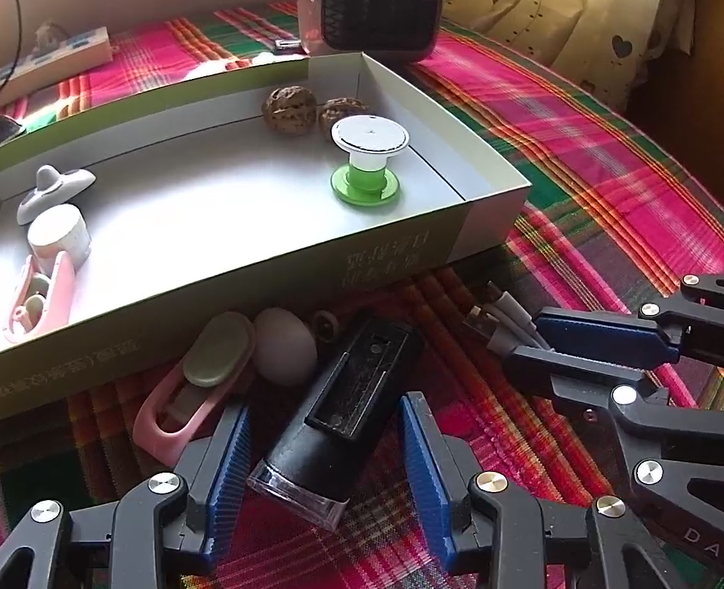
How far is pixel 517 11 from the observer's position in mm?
565

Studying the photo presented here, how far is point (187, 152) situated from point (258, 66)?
0.06 meters

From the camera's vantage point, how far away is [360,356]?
0.390 ft

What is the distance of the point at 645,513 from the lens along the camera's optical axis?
7.7 cm

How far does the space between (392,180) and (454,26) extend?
1.332ft

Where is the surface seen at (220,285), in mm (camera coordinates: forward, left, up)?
(111, 40, 2)

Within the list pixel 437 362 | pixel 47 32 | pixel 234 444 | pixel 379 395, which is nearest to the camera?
pixel 234 444

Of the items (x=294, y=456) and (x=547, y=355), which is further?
(x=547, y=355)

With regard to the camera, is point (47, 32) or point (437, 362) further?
point (47, 32)

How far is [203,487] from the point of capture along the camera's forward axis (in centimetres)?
7.3

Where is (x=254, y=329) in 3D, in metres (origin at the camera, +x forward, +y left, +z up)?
(0.118, 0.031, -0.010)

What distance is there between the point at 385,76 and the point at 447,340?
157 mm

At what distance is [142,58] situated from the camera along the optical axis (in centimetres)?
29.9

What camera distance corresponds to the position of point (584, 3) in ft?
1.64

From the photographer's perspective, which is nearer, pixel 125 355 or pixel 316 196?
pixel 125 355

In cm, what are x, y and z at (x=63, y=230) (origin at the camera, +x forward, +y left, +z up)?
(13.3, 12.0, 2.6)

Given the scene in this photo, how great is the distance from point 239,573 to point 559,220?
0.21 m

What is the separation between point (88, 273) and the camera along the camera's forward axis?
0.472 feet

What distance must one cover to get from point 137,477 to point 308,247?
8.9 centimetres

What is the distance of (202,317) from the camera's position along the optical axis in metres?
0.12

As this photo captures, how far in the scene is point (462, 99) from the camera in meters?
0.28

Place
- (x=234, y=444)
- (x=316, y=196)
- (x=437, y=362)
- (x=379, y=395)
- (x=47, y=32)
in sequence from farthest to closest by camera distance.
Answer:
1. (x=47, y=32)
2. (x=316, y=196)
3. (x=437, y=362)
4. (x=379, y=395)
5. (x=234, y=444)

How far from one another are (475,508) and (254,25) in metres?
0.47
